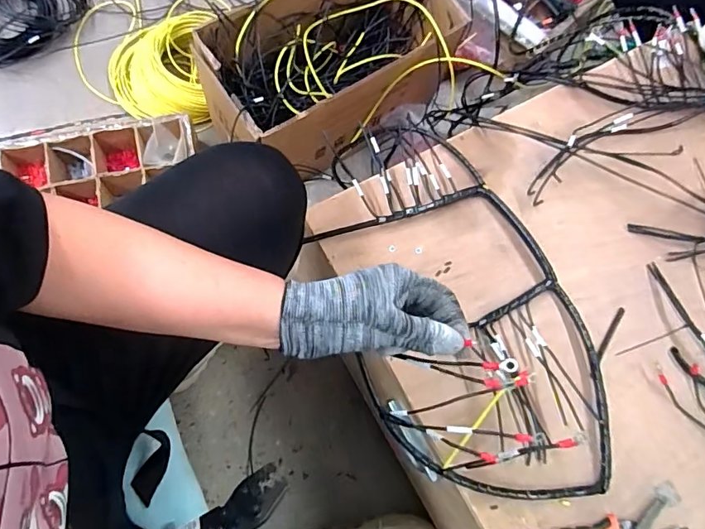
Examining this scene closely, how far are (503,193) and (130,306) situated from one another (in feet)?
1.563

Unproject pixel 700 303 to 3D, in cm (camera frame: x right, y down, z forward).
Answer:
(41.4, 4.6, 63.1)

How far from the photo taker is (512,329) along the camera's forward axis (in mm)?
573

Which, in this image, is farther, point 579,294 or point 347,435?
point 347,435

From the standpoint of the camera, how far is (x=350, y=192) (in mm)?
604

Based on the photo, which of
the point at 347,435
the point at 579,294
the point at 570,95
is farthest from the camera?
the point at 347,435

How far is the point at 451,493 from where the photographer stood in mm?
606

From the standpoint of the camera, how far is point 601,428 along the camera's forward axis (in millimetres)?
568

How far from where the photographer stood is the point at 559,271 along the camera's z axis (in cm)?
61.8

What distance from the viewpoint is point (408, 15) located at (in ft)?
2.777

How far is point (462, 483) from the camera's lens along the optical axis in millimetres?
518

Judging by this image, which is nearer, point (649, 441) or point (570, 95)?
point (649, 441)

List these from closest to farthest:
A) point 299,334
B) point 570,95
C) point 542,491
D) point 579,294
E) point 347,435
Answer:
1. point 299,334
2. point 542,491
3. point 579,294
4. point 570,95
5. point 347,435

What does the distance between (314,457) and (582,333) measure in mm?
452

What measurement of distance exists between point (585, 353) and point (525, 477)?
15.9 centimetres

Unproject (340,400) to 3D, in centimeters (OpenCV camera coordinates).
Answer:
(-2.4, 22.6, 81.3)

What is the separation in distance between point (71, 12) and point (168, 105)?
0.332 metres

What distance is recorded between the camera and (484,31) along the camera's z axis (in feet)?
3.190

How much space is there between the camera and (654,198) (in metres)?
0.650

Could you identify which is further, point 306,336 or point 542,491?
point 542,491

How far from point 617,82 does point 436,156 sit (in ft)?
0.871

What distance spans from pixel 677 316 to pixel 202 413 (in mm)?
678

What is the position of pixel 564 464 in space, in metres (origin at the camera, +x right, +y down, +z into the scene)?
(0.225, 0.215, 0.553)
